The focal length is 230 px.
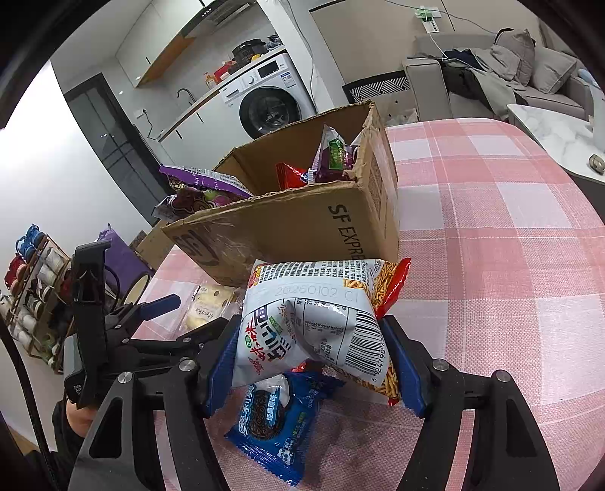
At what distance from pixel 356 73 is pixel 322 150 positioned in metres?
2.214

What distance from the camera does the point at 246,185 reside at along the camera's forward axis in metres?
0.320

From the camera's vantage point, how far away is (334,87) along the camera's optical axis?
1.586m

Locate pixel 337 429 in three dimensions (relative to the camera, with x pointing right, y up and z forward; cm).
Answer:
(1.6, -11.5, 12.8)

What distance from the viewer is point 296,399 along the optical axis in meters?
0.128

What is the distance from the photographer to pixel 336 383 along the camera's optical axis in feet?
0.438

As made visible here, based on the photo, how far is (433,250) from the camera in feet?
0.633

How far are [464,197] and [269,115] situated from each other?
208.1cm

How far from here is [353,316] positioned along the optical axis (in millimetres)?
91

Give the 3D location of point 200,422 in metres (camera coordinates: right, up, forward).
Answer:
(-0.033, -0.047, 0.050)

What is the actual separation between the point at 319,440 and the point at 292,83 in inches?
79.41

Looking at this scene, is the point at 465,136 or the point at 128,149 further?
the point at 128,149

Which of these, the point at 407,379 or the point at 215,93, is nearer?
the point at 407,379

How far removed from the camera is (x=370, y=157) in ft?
0.432

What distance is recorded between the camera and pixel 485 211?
0.192 metres

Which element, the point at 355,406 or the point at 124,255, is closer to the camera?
the point at 355,406

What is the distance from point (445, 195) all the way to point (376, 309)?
8.10 inches
